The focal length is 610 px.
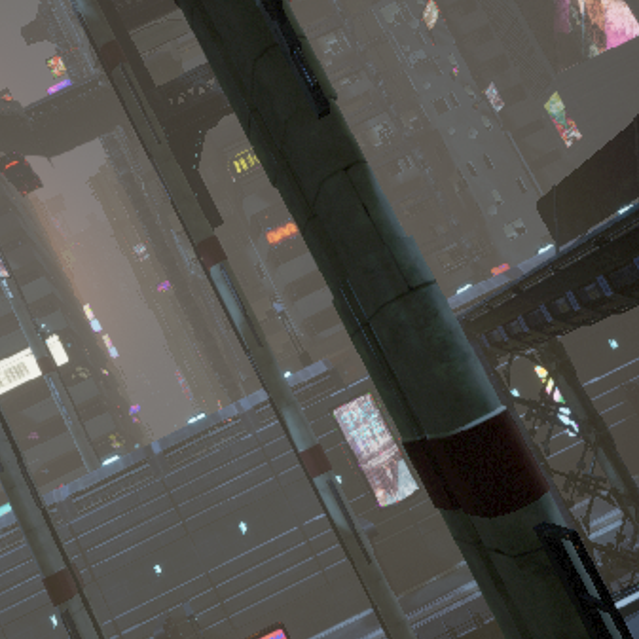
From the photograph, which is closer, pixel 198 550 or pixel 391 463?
pixel 198 550

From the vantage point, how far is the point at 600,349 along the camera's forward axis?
130ft

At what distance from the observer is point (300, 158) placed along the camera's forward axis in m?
8.49

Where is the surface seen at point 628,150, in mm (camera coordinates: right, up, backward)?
(9444, 5023, -22106)

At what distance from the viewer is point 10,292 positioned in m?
36.8

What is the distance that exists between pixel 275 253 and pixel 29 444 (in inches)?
969

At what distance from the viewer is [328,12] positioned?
59169mm

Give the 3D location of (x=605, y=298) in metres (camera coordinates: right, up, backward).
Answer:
(7.02, 0.32, -16.99)

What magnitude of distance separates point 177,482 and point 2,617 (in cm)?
1253

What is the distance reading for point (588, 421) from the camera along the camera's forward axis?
2383 cm

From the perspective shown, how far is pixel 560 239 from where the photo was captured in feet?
87.5

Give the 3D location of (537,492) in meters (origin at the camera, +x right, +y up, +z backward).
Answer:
(2.52, -2.10, -7.46)

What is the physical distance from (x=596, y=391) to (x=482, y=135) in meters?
26.1

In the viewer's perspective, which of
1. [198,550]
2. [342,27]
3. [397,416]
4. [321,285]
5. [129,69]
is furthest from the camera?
[342,27]

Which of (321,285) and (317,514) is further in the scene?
(321,285)

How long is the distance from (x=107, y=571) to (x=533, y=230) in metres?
42.6

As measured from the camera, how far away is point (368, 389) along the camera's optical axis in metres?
35.9

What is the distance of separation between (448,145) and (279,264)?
58.9ft

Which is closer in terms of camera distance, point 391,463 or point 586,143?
point 391,463

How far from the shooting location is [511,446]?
7.54 metres

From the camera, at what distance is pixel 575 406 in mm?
24622

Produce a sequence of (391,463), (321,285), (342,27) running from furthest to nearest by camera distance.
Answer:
(342,27), (321,285), (391,463)

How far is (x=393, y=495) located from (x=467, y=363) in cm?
2949
